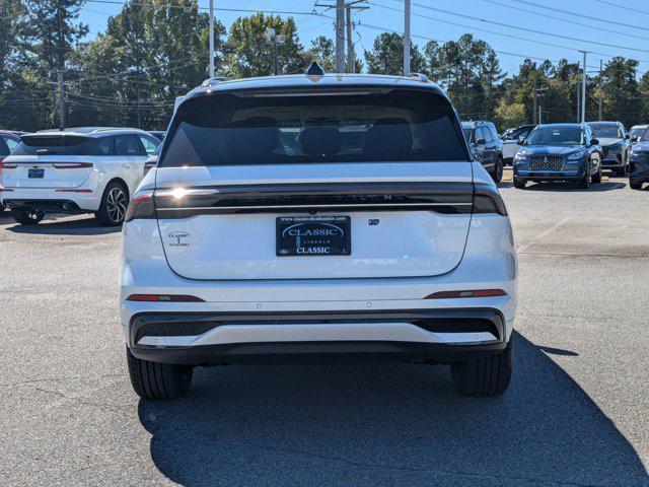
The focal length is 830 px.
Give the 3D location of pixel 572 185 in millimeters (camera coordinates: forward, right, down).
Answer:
(22984, 6831, -1606)

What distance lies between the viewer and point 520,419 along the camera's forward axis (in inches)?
175

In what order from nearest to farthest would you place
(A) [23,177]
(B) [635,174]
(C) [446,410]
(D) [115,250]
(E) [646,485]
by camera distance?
(E) [646,485]
(C) [446,410]
(D) [115,250]
(A) [23,177]
(B) [635,174]

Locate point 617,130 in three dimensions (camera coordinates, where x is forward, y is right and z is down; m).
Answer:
(27.39, 9.61, -3.71)

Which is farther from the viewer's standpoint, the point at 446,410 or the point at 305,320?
the point at 446,410

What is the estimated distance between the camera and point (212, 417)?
4523 millimetres

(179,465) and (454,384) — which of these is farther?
(454,384)

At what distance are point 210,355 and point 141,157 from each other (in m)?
11.7

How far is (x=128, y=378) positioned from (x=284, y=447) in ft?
5.12

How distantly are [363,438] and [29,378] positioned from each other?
2.33 metres

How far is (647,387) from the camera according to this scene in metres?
5.00

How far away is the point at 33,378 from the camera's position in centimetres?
527

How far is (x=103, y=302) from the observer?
766cm

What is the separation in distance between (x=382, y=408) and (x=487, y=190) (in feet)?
4.63

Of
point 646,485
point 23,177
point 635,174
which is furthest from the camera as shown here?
point 635,174

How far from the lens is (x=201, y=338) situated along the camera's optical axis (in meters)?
3.97

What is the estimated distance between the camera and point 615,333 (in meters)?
6.39

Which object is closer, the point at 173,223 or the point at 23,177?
the point at 173,223

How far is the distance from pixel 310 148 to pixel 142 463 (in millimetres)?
1753

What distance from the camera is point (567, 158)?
844 inches

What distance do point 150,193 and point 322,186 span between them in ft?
2.80

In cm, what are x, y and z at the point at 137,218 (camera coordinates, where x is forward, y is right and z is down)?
(409, -92, -12)

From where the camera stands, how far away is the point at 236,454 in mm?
3984
